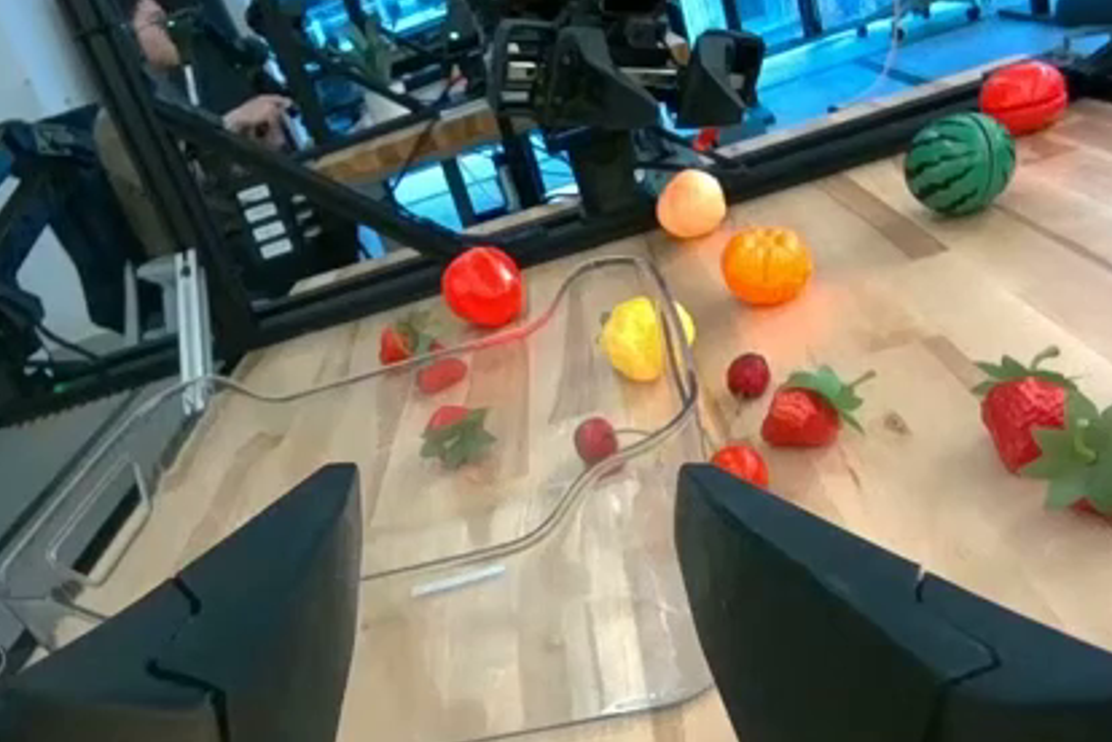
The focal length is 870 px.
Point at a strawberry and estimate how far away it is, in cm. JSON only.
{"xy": [817, 399], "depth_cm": 38.8}
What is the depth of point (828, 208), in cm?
64.2
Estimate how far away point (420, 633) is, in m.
0.371
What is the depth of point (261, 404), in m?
0.680
